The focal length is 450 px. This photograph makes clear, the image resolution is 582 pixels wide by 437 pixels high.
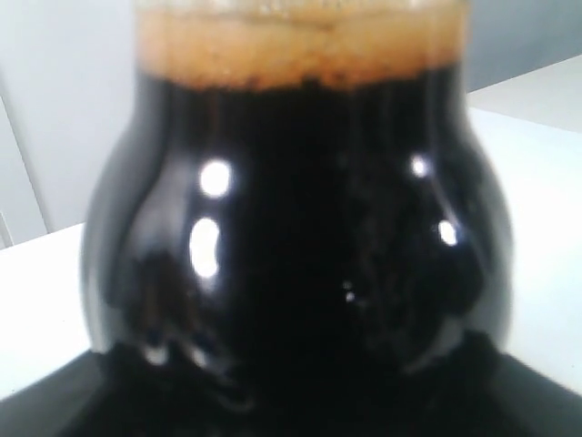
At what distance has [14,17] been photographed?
0.66 meters

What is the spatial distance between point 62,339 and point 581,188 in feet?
1.46

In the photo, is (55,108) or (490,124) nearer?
(490,124)

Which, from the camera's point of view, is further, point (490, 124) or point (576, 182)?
point (490, 124)

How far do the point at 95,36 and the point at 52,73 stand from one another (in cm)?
8.9

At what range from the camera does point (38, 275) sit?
1.159ft

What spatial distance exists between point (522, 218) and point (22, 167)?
74.0cm

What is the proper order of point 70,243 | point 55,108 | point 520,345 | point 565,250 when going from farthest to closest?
1. point 55,108
2. point 70,243
3. point 565,250
4. point 520,345

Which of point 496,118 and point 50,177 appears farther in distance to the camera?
point 50,177

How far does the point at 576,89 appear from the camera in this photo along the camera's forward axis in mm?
732

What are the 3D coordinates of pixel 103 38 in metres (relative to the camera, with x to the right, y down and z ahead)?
(-0.306, -0.262, 0.742)

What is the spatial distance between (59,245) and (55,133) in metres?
0.44

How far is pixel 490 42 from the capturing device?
129.7 centimetres

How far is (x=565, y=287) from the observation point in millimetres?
298

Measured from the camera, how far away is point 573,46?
5.137 feet

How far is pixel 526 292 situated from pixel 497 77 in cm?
126.6

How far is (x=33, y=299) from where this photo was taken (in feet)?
1.07

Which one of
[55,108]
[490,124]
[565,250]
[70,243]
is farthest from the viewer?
[55,108]

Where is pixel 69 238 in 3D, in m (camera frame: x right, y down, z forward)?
(-0.194, 0.035, 0.398)

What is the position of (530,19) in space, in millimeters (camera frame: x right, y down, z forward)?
(728, -539, 1365)

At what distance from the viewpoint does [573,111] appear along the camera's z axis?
2.056 ft

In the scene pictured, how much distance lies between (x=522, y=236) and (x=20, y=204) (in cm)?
76.3

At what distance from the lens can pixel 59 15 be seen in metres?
0.69
